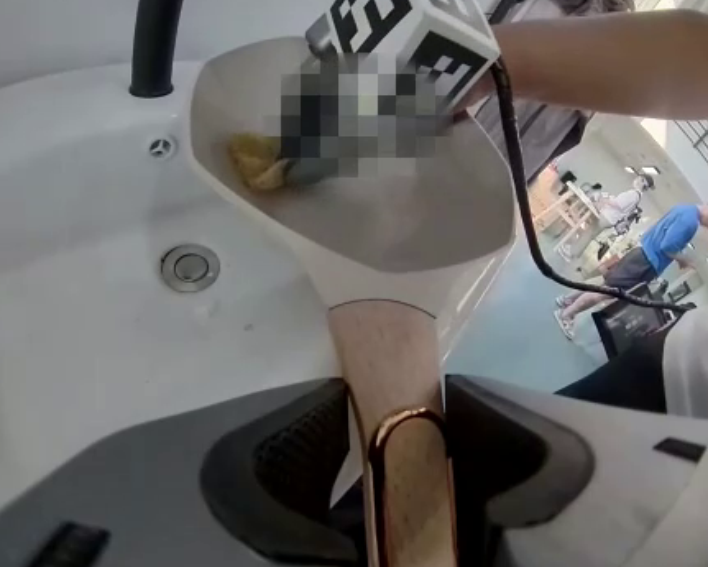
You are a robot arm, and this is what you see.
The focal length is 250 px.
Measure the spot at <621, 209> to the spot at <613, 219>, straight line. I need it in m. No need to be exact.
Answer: 0.18m.
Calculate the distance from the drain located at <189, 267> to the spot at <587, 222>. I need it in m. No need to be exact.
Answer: 3.93m.
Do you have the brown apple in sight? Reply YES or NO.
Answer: NO.
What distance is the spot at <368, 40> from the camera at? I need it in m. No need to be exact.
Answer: 0.08m.
